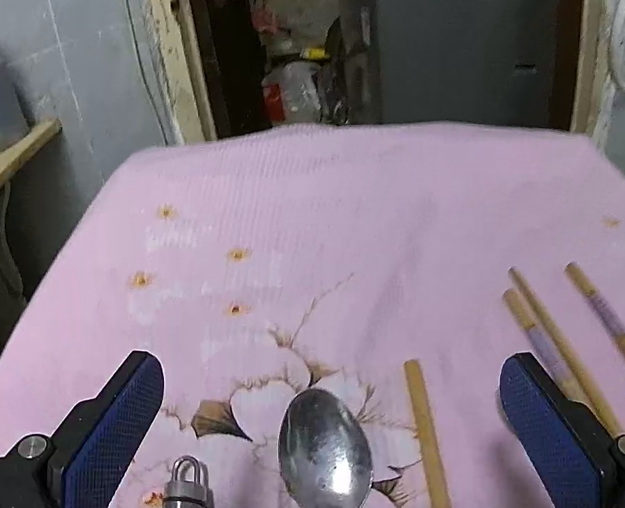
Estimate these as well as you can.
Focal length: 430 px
the pink flowered cloth at (339, 225) depth value: 285 mm
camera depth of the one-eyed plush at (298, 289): One-eyed plush not visible
camera range to pixel (118, 114): 623 mm
wooden chopstick (x, y): (433, 469)
sensor-to-pixel (111, 182) distance: 348 mm
